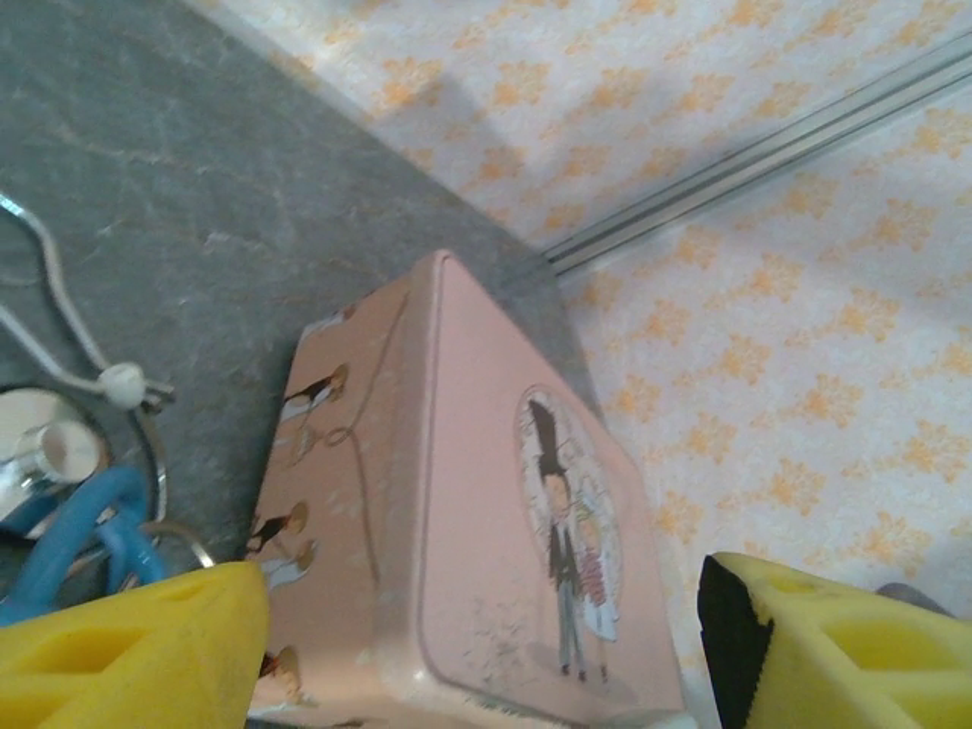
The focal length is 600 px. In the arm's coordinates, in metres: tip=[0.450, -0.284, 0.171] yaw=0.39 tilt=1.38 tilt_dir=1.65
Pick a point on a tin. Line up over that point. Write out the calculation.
Tin: at (501, 501)
Going straight down, the gripper lands at: (2, 717)
Error right in the picture: about 0.097 m
Error up in the picture: about 0.080 m
Picture right, in the arm's axes = (cos(yaw), sin(yaw)) = (cos(0.39), sin(0.39)) = (0.925, 0.380)
Picture up, in the arm's axes = (-sin(yaw), cos(yaw)) = (-0.380, 0.925)
Move = error right * picture right + error up * picture up = 0.097 * (0.925, 0.380) + 0.080 * (-0.380, 0.925) = (0.059, 0.111) m
Target = tip + move = (0.450, -0.284) + (0.059, 0.111) = (0.509, -0.173) m
Length of the move = sqrt(0.059^2 + 0.111^2) = 0.126 m
Lined up already (within 0.02 m)? 0.126 >= 0.02, so no
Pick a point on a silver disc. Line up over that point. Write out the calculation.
Silver disc: at (38, 457)
Going straight down, the gripper lands at: (2, 717)
Error right in the picture: about -0.031 m (as if seen from straight overhead; perspective puts the point's pixel right of the landing spot)
Error up in the picture: about 0.053 m
Picture right, in the arm's axes = (cos(yaw), sin(yaw)) = (cos(0.39), sin(0.39)) = (0.925, 0.380)
Picture up, in the arm's axes = (-sin(yaw), cos(yaw)) = (-0.380, 0.925)
Move = error right * picture right + error up * picture up = -0.031 * (0.925, 0.380) + 0.053 * (-0.380, 0.925) = (-0.049, 0.037) m
Target = tip + move = (0.450, -0.284) + (-0.049, 0.037) = (0.401, -0.247) m
Length of the move = sqrt((-0.049)^2 + 0.037^2) = 0.061 m
Lined up already (within 0.02 m)? 0.061 >= 0.02, so no
